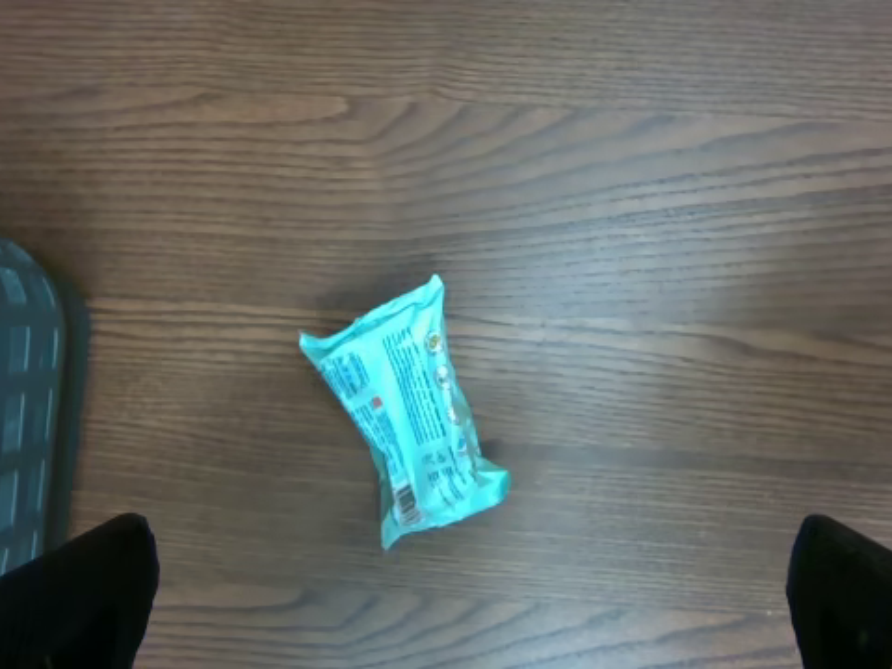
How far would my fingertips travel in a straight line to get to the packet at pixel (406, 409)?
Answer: ~22.1 centimeters
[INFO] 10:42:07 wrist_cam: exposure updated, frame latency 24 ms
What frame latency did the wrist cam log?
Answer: 24 ms
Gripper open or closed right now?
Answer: The gripper is open, with its two fingers wide apart.
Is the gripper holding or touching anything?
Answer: No, it isn't holding or touching anything.
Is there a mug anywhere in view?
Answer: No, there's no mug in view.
